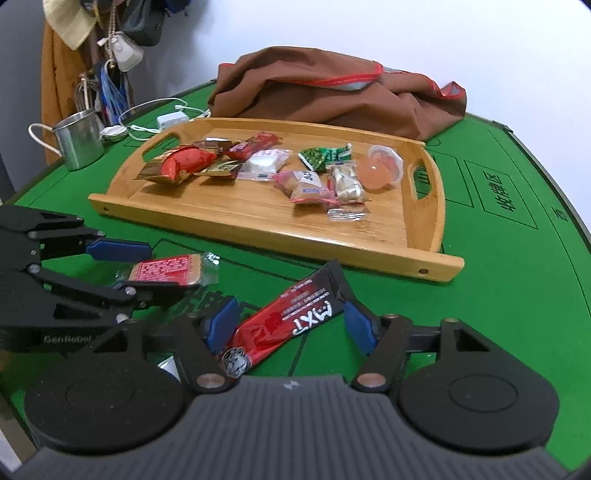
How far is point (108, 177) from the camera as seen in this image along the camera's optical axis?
0.350 metres

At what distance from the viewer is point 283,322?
172 millimetres

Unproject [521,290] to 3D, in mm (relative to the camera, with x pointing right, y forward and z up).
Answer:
(225, 194, -55)

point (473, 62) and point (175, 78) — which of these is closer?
point (473, 62)

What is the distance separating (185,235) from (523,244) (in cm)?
37.9

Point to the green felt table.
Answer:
(499, 295)

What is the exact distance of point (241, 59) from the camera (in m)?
0.423

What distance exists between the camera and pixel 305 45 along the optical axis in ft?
2.380

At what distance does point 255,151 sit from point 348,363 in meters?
0.271

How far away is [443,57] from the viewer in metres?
0.594

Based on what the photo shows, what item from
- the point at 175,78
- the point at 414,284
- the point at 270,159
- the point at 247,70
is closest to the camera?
the point at 414,284

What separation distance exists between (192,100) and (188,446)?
0.781 metres

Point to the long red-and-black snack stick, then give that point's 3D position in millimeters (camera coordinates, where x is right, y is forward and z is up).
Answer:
(288, 321), at (-1, 173, -56)

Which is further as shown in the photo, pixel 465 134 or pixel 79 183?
pixel 465 134

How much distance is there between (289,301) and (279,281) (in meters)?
0.035

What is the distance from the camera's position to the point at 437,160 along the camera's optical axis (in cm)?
38.9

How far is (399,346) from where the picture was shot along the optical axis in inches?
2.89

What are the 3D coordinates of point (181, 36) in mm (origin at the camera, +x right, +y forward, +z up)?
(-425, 805, 775)

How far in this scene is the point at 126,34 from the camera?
52.2cm
